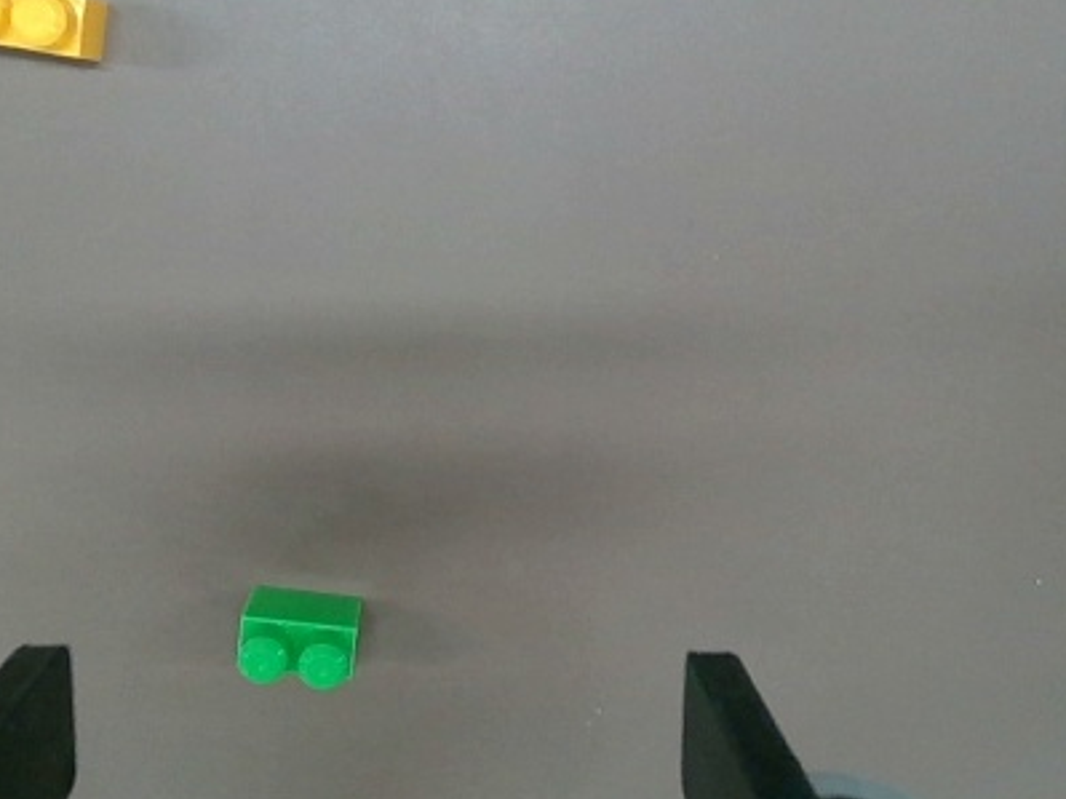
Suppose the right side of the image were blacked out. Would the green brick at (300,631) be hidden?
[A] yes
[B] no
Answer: B
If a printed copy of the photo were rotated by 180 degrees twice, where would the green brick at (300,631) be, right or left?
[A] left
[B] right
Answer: A
